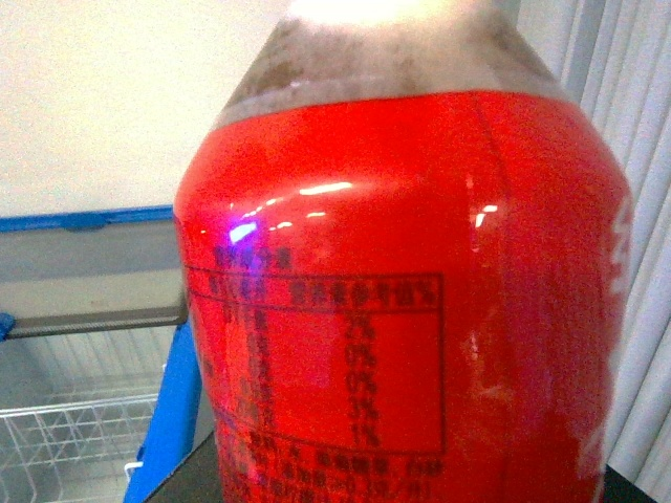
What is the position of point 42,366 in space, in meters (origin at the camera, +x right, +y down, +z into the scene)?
(-0.522, 0.196, 0.736)

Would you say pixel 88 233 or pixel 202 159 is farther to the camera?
pixel 88 233

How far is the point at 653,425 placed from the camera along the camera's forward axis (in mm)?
390

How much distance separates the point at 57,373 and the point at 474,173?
923mm

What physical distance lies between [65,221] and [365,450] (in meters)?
0.85

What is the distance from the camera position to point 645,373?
0.39m

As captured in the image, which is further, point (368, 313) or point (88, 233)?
point (88, 233)

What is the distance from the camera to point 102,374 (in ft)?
2.59

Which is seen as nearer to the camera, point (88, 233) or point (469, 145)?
point (469, 145)

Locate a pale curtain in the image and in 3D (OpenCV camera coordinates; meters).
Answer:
(625,126), at (0.259, -0.117, 0.370)

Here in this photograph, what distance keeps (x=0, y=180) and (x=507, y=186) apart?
905mm

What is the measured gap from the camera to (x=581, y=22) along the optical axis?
40.5cm

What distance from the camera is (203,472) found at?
0.198ft

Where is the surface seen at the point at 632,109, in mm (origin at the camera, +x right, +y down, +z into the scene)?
(260, -129, 361)

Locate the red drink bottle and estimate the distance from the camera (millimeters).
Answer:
(409, 303), 55 millimeters

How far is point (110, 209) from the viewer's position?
0.76m

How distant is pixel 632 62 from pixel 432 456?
0.43 metres

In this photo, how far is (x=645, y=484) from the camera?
1.347 feet

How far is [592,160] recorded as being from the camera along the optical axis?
0.211 ft

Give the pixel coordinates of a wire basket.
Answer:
(74, 439)
